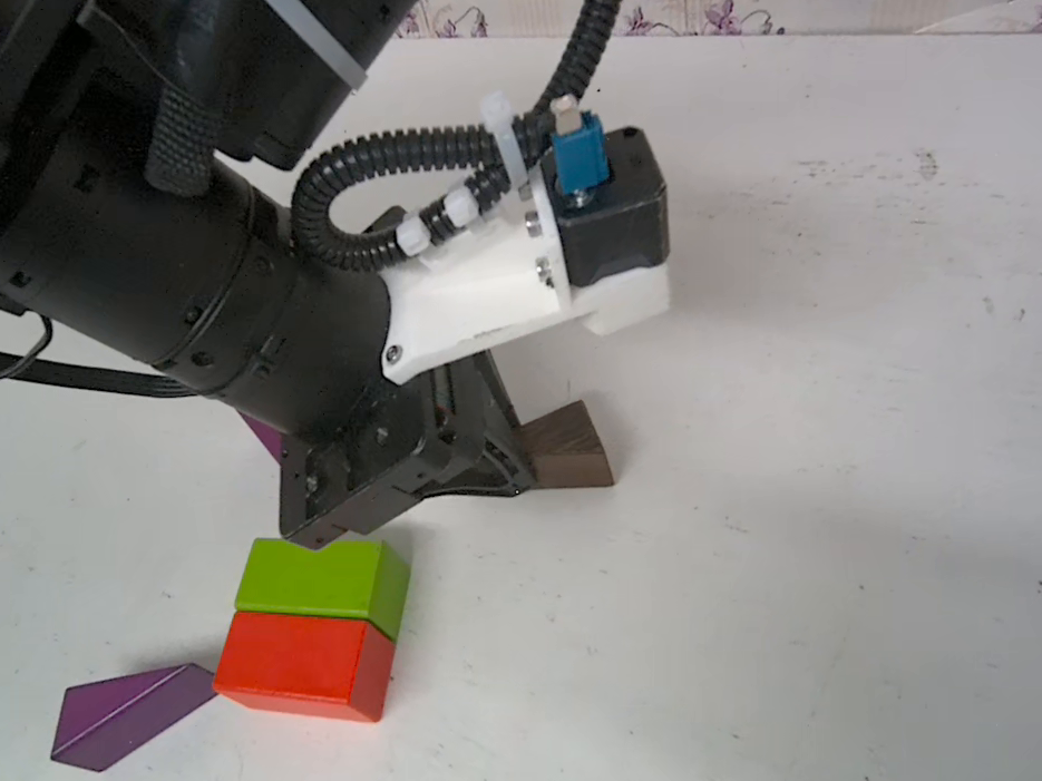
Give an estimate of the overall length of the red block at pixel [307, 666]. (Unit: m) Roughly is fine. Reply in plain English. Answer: At full length, the red block at pixel [307, 666] measures close to 0.07 metres.
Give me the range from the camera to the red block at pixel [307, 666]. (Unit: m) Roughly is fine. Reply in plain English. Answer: The range from the camera to the red block at pixel [307, 666] is 0.28 metres.
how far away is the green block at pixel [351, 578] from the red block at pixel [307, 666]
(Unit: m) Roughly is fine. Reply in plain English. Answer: Between the red block at pixel [307, 666] and the green block at pixel [351, 578], the distance is 0.03 metres.
